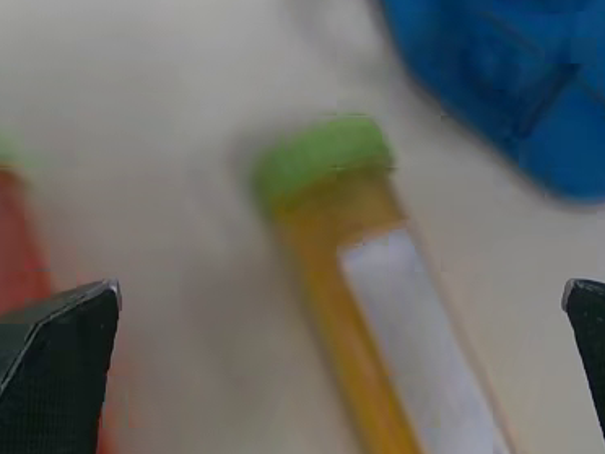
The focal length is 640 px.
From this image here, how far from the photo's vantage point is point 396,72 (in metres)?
0.185

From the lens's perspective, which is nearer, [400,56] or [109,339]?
[109,339]

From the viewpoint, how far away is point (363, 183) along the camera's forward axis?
0.488ft

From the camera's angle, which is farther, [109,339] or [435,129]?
[435,129]

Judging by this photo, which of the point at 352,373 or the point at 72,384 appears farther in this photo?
the point at 352,373

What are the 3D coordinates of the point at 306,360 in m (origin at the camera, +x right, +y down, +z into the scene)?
(0.001, 0.033, 0.156)

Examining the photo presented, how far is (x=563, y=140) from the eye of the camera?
170mm

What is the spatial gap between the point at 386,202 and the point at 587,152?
0.061m

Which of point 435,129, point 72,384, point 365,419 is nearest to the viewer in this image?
point 72,384

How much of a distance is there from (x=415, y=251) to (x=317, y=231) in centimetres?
2.2

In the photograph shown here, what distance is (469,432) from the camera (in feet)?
0.431

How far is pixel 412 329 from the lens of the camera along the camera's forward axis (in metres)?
0.137

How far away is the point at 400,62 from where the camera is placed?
18.7cm

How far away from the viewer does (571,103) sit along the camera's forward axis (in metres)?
0.154

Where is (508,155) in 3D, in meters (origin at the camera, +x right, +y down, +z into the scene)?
(0.054, -0.019, 0.172)

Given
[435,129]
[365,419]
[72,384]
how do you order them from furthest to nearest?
[435,129]
[365,419]
[72,384]

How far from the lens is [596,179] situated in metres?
0.168

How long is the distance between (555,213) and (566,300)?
7.5 centimetres

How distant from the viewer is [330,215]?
0.146m

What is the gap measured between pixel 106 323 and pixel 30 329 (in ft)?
0.071

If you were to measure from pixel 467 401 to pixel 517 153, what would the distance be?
0.070 metres

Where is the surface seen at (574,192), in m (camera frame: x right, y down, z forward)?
(0.070, -0.009, 0.167)

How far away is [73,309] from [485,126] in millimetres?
125
